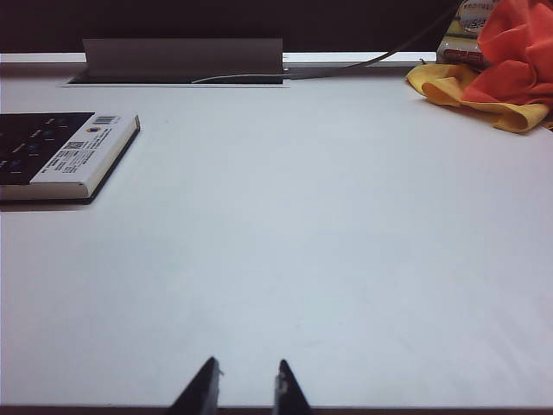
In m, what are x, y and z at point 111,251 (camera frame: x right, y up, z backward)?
(-0.136, -0.036, -0.317)

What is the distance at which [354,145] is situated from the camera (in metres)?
0.471

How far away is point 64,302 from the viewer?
273 millimetres

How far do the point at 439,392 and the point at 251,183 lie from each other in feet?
0.825

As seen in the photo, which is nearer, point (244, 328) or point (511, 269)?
point (244, 328)

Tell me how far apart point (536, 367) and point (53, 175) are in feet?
1.344

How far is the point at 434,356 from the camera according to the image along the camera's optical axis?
236 millimetres

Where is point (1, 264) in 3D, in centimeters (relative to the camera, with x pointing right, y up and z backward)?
(-21.8, -4.5, -30.6)

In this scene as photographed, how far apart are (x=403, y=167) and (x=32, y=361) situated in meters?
0.365

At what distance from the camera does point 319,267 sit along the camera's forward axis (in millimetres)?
299

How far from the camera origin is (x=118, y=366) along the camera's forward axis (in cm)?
23.3

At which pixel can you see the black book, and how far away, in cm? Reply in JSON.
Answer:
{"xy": [52, 151], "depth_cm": 41.2}

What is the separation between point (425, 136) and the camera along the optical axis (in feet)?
1.612

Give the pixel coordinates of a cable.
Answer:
(380,56)

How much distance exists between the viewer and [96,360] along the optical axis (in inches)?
9.28

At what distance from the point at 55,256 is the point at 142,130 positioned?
0.241 metres

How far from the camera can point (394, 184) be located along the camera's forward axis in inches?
15.65

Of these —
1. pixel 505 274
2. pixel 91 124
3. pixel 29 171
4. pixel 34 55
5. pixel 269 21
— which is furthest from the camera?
pixel 34 55

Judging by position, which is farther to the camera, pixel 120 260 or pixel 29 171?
pixel 29 171
